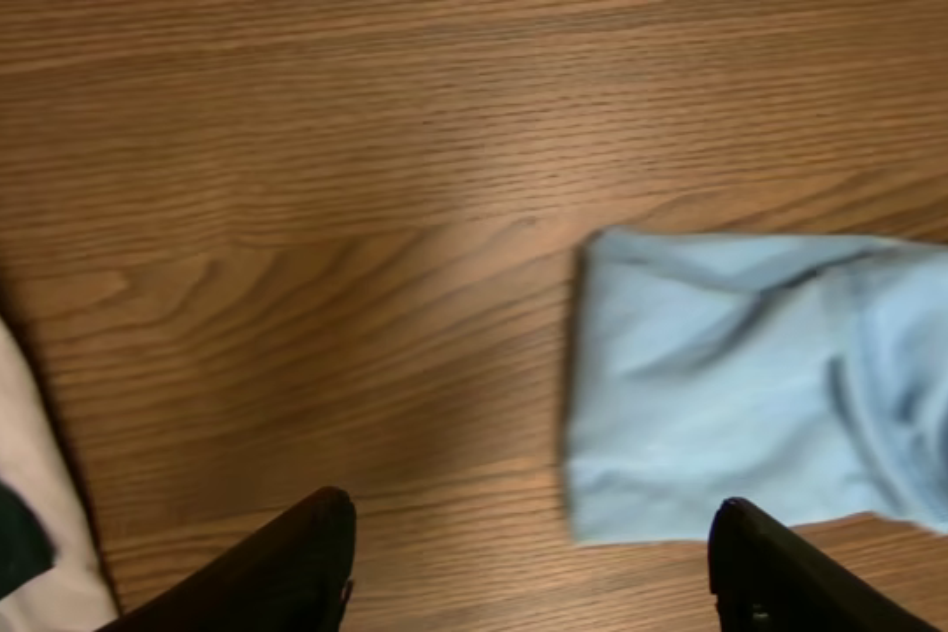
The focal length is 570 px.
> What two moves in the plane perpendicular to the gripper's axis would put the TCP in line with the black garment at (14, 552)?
Left 21.9 centimetres and down 12.1 centimetres
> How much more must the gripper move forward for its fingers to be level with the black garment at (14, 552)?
9.8 centimetres
